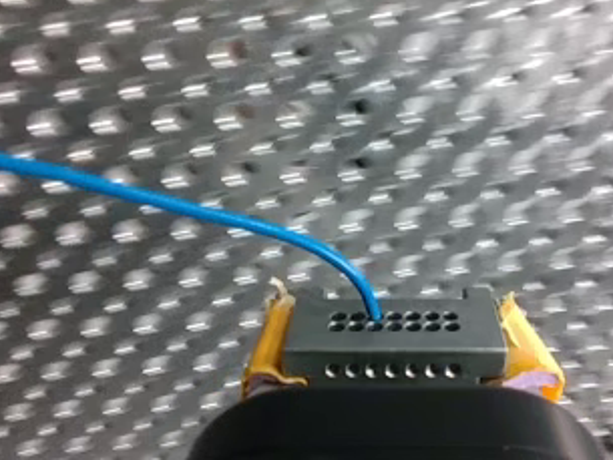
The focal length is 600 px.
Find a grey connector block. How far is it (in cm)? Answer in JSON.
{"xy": [437, 344], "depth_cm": 11.2}
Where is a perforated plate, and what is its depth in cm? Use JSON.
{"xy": [527, 135], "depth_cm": 21.1}
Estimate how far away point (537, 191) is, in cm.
22.1
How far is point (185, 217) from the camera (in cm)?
21.9
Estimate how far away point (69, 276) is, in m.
0.23
